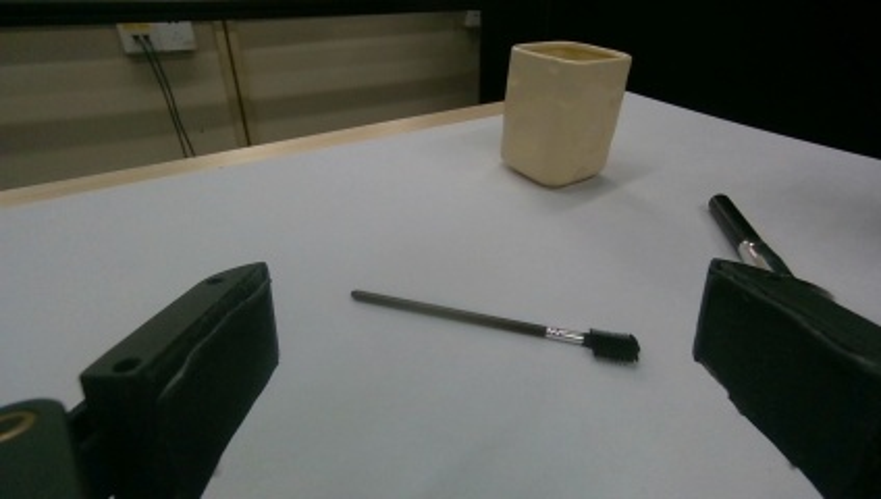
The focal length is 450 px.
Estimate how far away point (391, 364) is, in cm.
22.8
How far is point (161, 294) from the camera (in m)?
0.267
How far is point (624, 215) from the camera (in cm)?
36.9
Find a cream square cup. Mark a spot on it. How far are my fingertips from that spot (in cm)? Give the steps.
Where the fingertips would meet: at (479, 280), depth ~ 11.4 cm
Cream square cup: at (568, 75), depth ~ 34.6 cm
Forward = object depth - fingertip depth = 34.6 - 11.4 = 23.2 cm
Right of the fingertips ~ 8.8 cm
Down from the fingertips ~ -14.2 cm
Total distance = sqrt(forward**2 + right**2 + down**2) = sqrt(23.2**2 + 8.8**2 + (-14.2)**2) = 28.6 cm
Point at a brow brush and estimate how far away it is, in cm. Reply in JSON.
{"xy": [613, 346], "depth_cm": 23.5}
